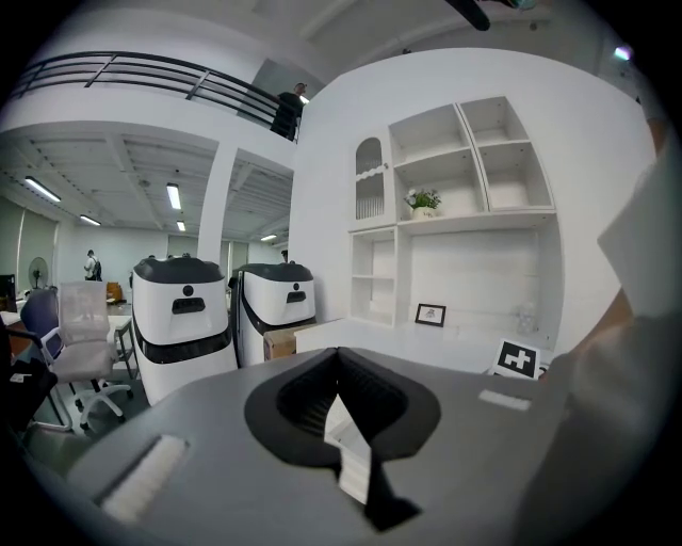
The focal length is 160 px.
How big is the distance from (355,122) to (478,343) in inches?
75.82

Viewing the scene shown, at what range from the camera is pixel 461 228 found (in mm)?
670

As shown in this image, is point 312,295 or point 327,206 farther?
point 327,206

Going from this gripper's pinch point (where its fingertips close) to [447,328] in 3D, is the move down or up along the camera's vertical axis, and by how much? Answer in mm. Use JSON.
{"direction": "down", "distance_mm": 237}

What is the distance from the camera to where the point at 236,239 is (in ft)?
18.229

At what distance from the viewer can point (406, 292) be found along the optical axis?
83.5 centimetres

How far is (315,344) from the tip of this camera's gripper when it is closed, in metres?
0.522

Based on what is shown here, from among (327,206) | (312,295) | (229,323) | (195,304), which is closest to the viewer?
(195,304)

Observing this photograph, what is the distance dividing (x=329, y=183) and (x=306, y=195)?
0.368 meters

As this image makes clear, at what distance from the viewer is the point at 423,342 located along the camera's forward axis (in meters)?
0.559

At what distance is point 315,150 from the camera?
1609 mm

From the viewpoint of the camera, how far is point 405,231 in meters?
0.818

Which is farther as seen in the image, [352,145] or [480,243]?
[352,145]

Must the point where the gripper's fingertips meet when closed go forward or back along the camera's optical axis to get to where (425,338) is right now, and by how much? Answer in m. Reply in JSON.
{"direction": "forward", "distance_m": 0.491}

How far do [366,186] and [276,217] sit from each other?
3.946 meters

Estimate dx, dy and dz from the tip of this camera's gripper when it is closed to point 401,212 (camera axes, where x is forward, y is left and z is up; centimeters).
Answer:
(65.8, -32.1, 35.0)

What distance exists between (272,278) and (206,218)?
99.5 cm

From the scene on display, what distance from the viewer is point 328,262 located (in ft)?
4.572

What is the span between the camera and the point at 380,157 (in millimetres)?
769

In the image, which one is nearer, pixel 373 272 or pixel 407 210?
pixel 407 210

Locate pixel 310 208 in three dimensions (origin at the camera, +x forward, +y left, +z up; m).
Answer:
(1.604, 0.277, 0.647)

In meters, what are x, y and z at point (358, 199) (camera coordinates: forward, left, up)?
(0.873, -0.123, 0.404)

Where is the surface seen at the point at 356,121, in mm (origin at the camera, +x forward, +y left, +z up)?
(1222, -187, 1451)

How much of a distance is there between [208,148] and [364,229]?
6.495ft

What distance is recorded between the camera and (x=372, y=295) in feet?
3.561

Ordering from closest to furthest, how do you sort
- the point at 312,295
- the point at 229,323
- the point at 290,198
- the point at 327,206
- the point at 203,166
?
the point at 229,323 < the point at 312,295 < the point at 327,206 < the point at 203,166 < the point at 290,198

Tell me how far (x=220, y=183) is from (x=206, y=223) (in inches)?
16.92
